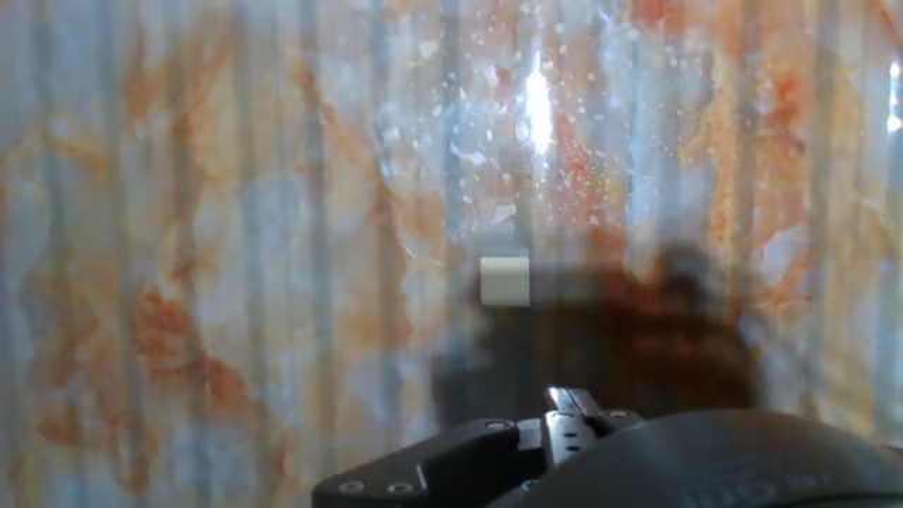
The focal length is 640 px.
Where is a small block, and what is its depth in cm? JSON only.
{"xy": [502, 270], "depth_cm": 38.8}
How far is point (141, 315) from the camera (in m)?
0.439
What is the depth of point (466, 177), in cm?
41.2
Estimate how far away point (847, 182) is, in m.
0.395
